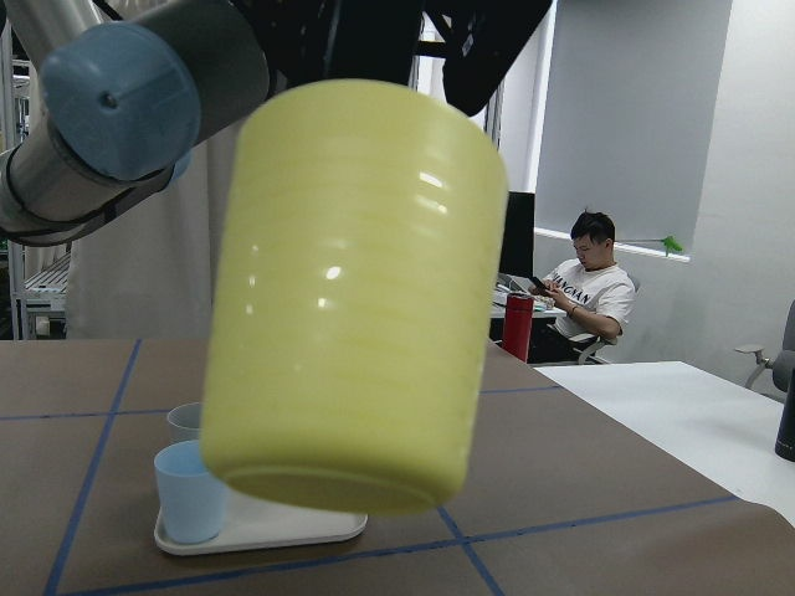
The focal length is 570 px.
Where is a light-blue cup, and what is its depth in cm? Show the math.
Pixel: (194, 496)
Opposite edges: (186, 440), (199, 541)
Span in pixels = √((199 - 186)² + (541 - 440)²) = 102 px
True span ≈ 10.6 cm
Depth = focal length · true span / span in pixels = 570 · 10.6 / 102 = 59.2 cm
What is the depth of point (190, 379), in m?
1.03
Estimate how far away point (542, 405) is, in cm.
103.0
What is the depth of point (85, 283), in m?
1.74
